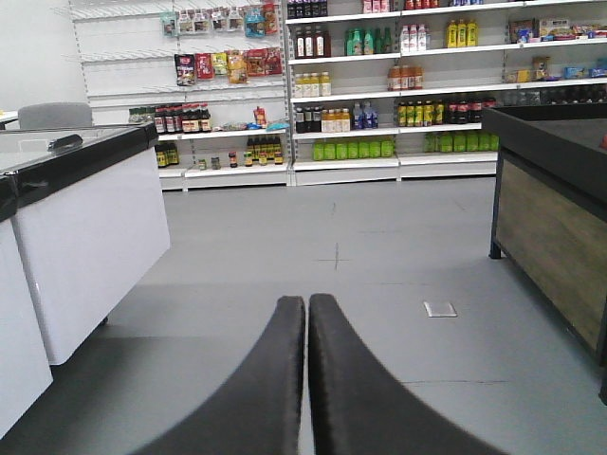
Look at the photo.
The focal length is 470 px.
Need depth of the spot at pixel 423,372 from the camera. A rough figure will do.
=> 1.6 m
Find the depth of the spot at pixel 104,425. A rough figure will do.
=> 1.4 m
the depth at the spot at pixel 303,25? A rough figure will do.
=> 3.8 m
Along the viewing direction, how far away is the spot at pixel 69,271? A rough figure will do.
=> 1.3 m
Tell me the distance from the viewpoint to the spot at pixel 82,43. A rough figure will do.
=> 4.1 m
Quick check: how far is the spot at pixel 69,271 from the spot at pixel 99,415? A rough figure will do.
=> 0.5 m
